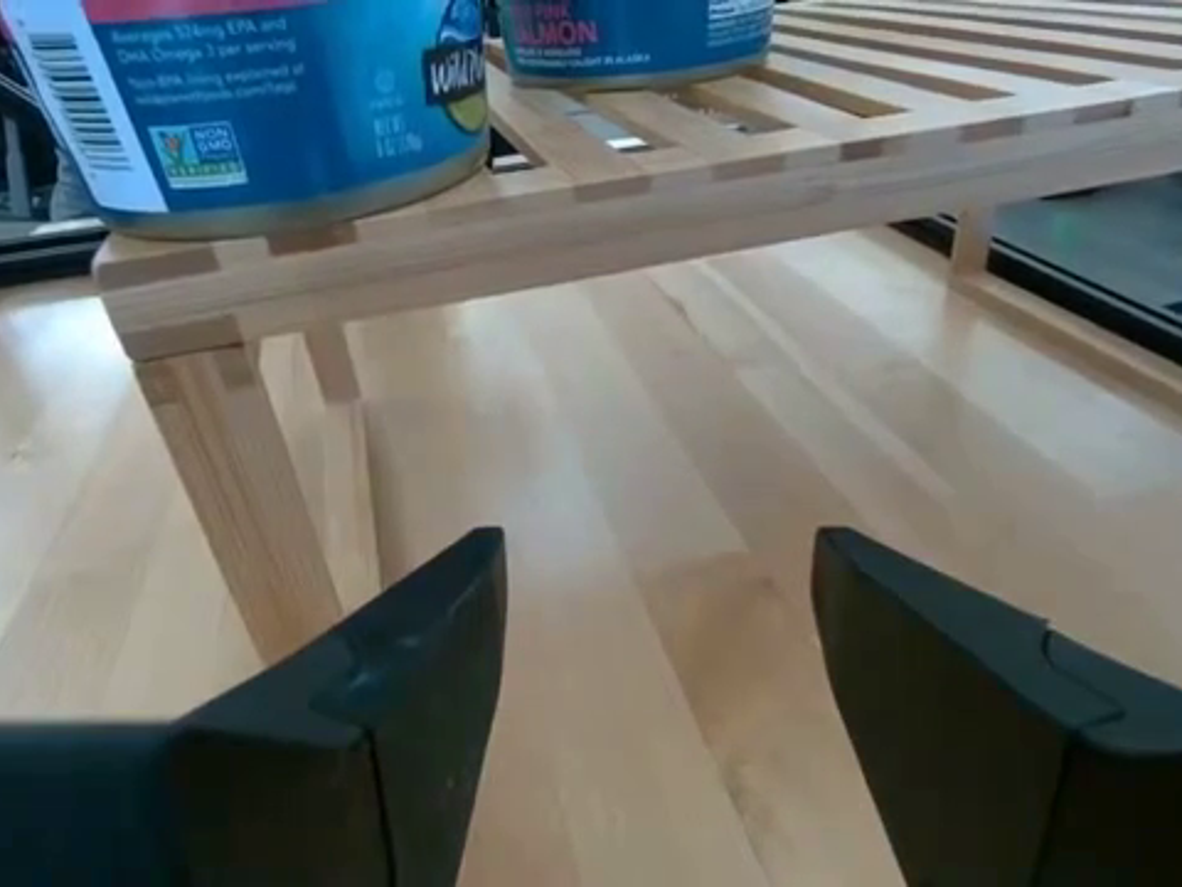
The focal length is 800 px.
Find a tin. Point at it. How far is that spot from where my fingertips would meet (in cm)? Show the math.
Where the fingertips would meet: pixel (651, 580), depth ~ 10.9 cm
Tin: pixel (257, 114), depth ~ 14.2 cm
Ahead = object depth - fingertip depth = 14.2 - 10.9 = 3.3 cm
Right of the fingertips ~ -6.7 cm
Down from the fingertips ~ -7.7 cm
Straight-line distance = sqrt(ahead**2 + right**2 + down**2) = sqrt(3.3**2 + (-6.7)**2 + (-7.7)**2) = 10.7 cm
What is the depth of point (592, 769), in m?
0.228
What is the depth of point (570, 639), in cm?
26.9
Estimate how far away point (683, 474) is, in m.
0.339
